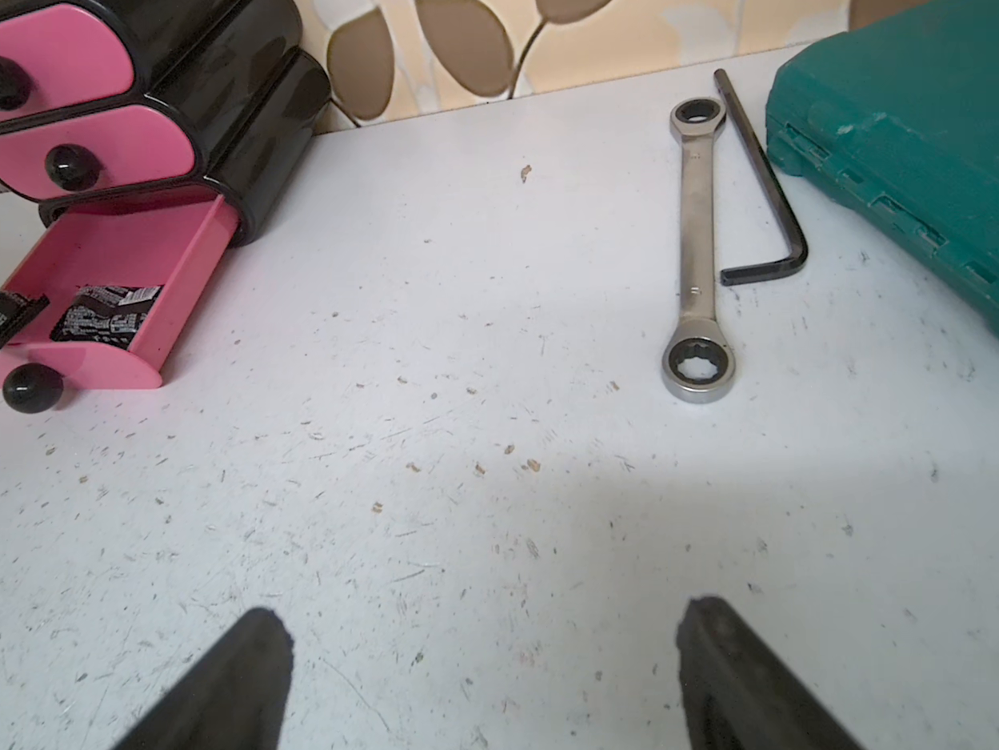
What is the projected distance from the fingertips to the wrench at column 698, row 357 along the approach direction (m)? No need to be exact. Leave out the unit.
0.17
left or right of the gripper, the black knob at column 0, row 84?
left
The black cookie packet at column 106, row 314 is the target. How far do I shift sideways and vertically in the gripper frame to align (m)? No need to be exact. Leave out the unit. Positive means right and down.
-0.26, 0.07
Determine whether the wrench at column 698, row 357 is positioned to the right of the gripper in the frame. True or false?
true
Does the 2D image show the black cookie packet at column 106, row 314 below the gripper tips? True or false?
false
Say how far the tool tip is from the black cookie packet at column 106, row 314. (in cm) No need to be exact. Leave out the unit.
39
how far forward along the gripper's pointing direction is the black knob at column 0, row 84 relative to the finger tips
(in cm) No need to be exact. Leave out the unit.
29
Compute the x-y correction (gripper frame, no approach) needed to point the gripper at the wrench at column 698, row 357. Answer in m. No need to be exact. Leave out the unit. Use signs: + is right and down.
0.11, 0.04
